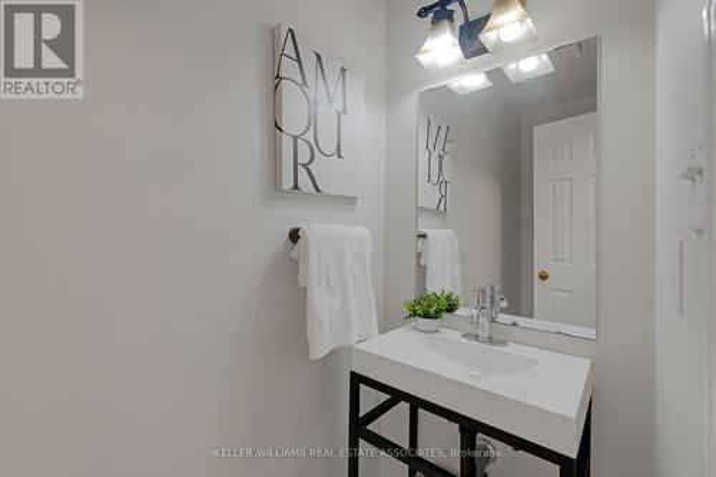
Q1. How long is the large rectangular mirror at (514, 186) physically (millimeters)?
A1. Approx. 711 millimeters

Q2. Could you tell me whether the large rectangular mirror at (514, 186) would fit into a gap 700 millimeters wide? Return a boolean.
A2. True

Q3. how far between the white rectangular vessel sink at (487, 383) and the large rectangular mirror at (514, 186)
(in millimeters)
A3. Approx. 539 millimeters

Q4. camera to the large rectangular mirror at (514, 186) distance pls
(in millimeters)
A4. Approx. 1105 millimeters

